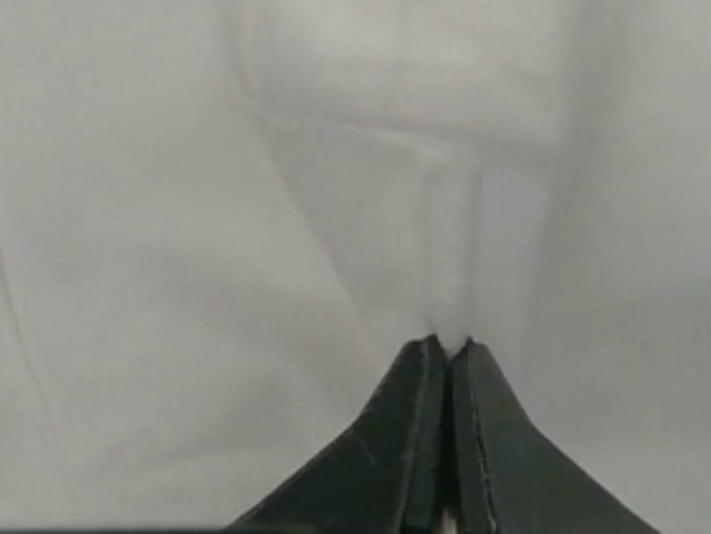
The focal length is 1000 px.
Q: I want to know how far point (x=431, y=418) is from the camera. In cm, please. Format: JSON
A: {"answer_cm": 11.2}
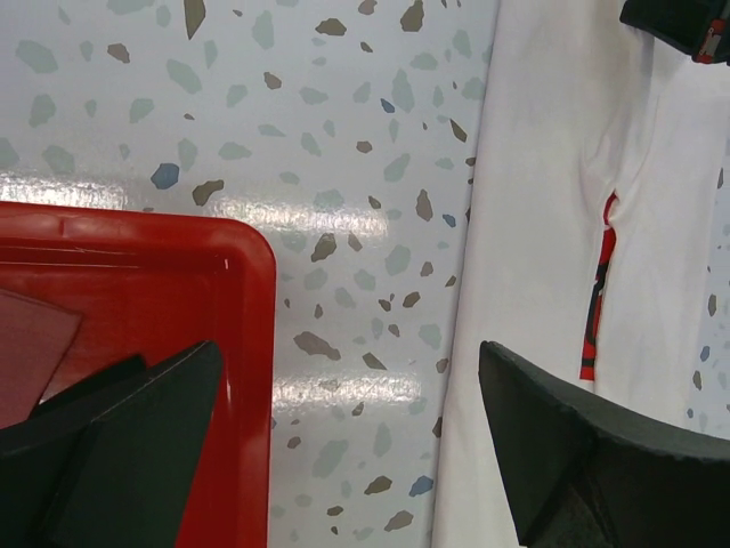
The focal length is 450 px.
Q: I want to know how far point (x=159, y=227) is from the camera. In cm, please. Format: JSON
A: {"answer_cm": 16.8}
